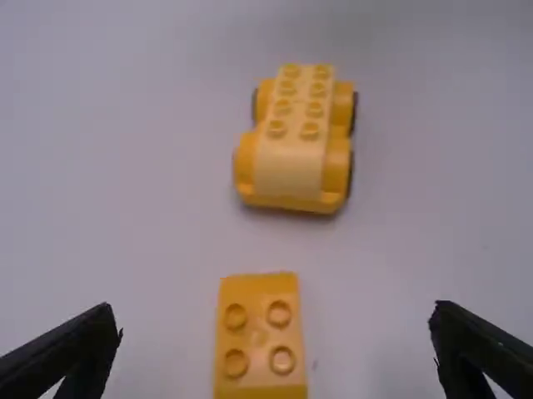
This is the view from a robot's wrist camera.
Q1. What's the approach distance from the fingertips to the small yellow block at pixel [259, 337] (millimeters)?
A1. 14 mm

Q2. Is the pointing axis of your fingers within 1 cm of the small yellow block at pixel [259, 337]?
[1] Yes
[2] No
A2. [2]

